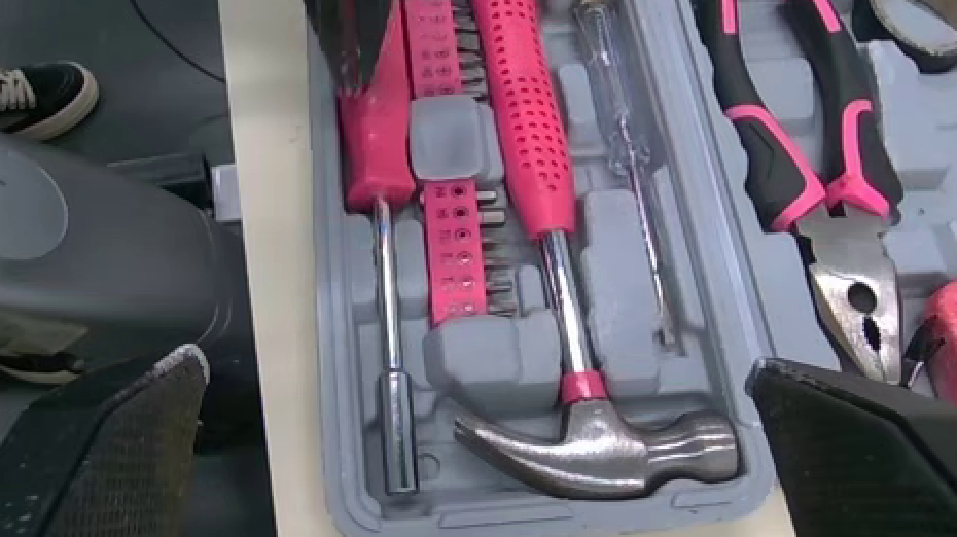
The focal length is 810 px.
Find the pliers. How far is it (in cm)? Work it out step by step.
Location: (838, 212)
Endpoints: (750, 196), (886, 153)
Apparent span = sqrt((886 - 750)^2 + (196 - 153)^2) = 143 px
Real span: about 4.7 cm
Depth = focal length * real span / apparent span = 810 * 4.7 / 143 = 26.6 cm
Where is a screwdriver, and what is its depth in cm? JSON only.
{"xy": [628, 155], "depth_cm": 25.9}
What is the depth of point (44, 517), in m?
0.062
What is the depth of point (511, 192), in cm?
25.2
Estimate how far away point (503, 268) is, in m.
0.245
